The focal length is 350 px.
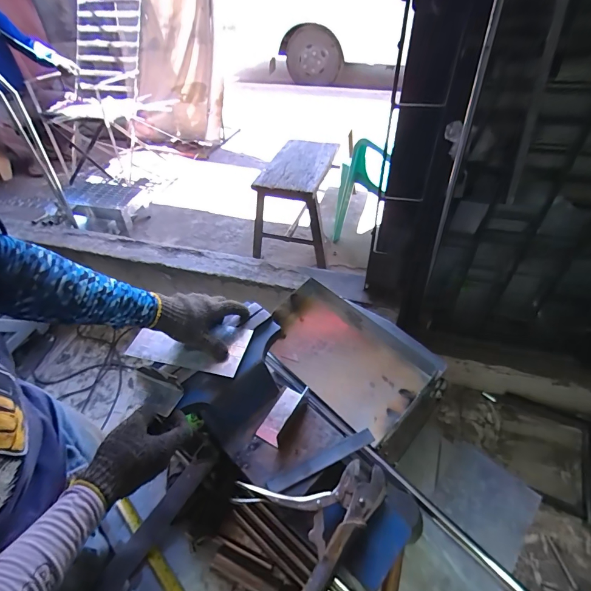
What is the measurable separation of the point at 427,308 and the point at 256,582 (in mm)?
1013

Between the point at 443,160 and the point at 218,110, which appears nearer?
the point at 443,160

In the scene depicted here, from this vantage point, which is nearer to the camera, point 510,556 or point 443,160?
point 510,556

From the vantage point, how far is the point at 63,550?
1.180ft

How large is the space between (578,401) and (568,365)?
0.153m

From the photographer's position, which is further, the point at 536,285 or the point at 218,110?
the point at 218,110

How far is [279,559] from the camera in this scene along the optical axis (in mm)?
606

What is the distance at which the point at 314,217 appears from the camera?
136.1 centimetres

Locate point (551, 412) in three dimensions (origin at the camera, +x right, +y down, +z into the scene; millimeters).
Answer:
(938, 428, 1305)

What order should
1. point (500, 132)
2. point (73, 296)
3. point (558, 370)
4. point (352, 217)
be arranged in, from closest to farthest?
point (73, 296)
point (500, 132)
point (558, 370)
point (352, 217)

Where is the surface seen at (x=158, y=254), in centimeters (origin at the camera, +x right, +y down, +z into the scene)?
(-57.2, -17.4, 145.3)

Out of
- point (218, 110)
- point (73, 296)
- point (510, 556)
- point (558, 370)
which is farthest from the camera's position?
point (218, 110)

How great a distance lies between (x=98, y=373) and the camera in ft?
4.859

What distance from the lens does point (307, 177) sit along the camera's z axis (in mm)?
1282

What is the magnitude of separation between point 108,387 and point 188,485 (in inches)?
36.51

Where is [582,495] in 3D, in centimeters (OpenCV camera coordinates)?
(91.4, 63.6, 114.3)

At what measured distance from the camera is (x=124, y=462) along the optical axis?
0.436 meters

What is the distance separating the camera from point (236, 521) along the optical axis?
0.647 meters

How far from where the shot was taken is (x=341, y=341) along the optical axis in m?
0.860

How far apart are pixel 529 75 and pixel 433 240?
0.465 meters

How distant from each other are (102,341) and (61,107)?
4.419 ft

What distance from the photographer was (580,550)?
1038 millimetres

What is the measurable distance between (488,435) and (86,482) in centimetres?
129.1
